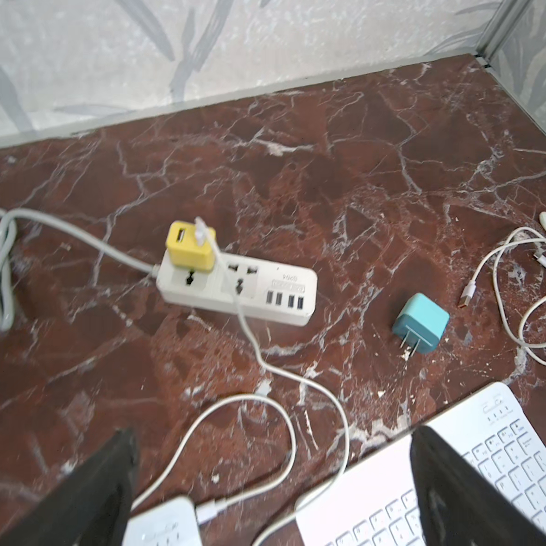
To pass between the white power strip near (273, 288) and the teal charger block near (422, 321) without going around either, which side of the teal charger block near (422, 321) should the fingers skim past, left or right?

left

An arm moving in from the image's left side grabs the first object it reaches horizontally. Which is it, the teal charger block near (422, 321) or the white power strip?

the white power strip

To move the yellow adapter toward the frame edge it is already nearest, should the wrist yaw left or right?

right

